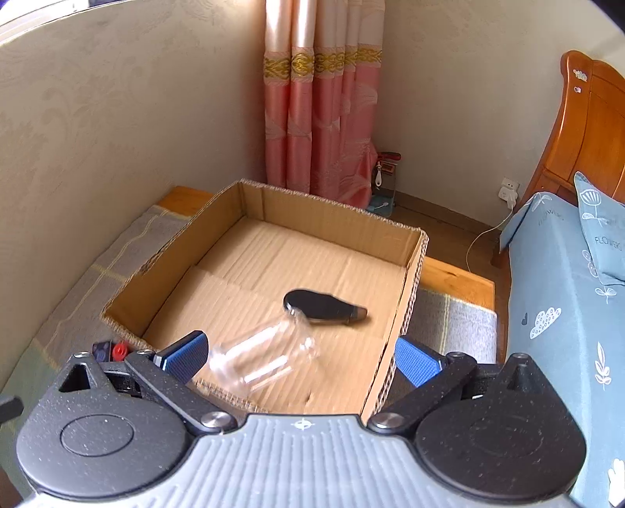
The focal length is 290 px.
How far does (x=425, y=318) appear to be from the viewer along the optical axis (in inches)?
12.57

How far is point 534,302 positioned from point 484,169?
2.176 feet

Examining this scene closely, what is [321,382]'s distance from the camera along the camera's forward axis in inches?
9.97

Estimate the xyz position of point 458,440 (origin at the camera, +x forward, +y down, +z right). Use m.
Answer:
(0.044, 0.034, 0.031)

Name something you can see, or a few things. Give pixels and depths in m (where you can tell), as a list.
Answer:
- black flat case (322, 307): 0.294 m
- clear glass (266, 362)
- cardboard box (328, 213): 0.349 m

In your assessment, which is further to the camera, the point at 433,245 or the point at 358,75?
the point at 433,245

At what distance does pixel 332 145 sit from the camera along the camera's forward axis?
720mm

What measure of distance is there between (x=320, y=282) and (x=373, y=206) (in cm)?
79.8

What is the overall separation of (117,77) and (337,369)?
460 millimetres

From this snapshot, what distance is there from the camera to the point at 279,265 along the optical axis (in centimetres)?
34.8

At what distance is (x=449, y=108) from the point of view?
0.93m

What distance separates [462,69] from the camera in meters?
0.79

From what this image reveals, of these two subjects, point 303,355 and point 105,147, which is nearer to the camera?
point 303,355

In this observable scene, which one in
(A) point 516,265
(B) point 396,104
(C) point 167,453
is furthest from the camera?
(B) point 396,104

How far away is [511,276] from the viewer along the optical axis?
0.85 m

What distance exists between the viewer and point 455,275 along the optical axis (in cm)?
36.4

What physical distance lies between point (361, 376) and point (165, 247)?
0.778 ft

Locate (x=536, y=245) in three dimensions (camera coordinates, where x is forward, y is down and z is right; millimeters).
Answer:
(725, -74, 769)
